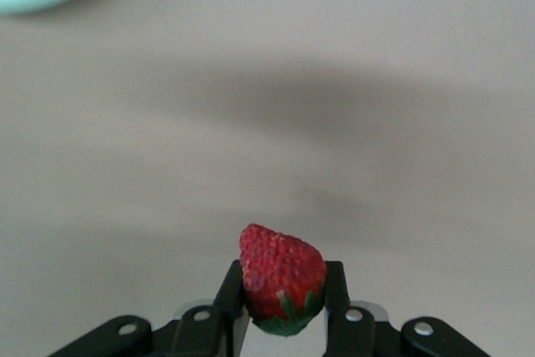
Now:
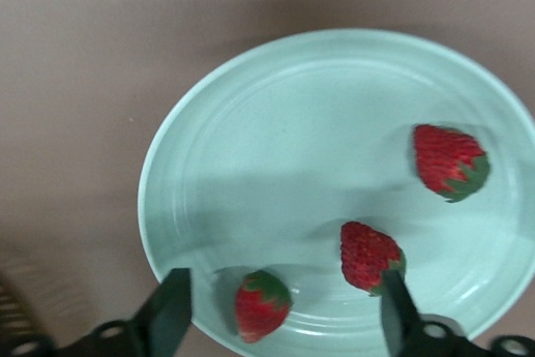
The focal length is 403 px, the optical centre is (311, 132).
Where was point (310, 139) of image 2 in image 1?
out of view
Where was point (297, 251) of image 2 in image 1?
out of view
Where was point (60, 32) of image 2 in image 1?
out of view
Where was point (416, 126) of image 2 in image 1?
out of view
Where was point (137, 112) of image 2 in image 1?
out of view
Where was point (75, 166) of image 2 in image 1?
out of view
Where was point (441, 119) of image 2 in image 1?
out of view
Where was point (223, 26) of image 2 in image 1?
out of view
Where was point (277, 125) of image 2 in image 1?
out of view
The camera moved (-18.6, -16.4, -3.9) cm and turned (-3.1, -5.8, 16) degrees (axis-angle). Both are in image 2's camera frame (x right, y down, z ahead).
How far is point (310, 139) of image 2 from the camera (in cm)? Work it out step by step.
Same point in image 1: out of view, so can't triangulate
Estimated depth ~ 19.6 cm
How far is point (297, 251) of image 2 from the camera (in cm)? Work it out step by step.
Same point in image 1: out of view, so can't triangulate
Estimated depth ~ 22.2 cm
